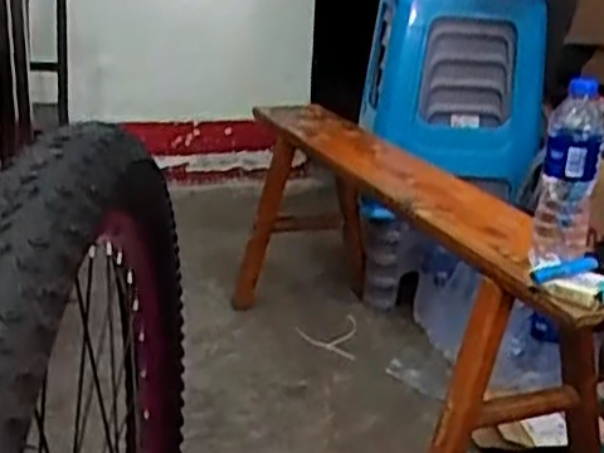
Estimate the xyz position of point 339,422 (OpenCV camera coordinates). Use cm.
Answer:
(6.2, 32.9, 143.4)

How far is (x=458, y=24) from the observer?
1884mm

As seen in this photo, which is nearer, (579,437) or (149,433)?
(149,433)

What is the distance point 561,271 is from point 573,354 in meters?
0.268

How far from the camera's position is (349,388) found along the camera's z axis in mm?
1523

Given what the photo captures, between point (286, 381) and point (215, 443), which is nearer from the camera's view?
point (215, 443)

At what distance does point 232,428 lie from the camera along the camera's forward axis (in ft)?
4.734

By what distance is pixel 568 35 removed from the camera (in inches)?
88.38

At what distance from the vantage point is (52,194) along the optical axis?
353mm

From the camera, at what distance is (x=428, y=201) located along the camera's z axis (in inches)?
50.84

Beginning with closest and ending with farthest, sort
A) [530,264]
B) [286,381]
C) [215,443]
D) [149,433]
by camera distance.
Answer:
[149,433], [530,264], [215,443], [286,381]

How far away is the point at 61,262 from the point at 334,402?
118.6cm

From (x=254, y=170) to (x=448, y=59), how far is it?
46.25 inches

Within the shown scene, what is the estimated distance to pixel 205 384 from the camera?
60.62 inches

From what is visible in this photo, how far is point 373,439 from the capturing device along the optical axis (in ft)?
4.640

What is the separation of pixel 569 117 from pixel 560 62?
123.6 centimetres

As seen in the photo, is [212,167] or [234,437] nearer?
[234,437]

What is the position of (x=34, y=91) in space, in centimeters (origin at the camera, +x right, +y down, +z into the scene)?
(-62.0, -31.4, 201.1)

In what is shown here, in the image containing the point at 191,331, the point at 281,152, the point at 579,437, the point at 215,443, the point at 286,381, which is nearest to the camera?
the point at 579,437

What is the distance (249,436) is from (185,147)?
4.616ft

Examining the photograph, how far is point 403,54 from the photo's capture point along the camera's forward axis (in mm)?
1902

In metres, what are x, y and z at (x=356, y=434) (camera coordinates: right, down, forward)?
(0.091, 0.346, 1.417)

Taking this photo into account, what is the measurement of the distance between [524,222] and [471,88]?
722 mm
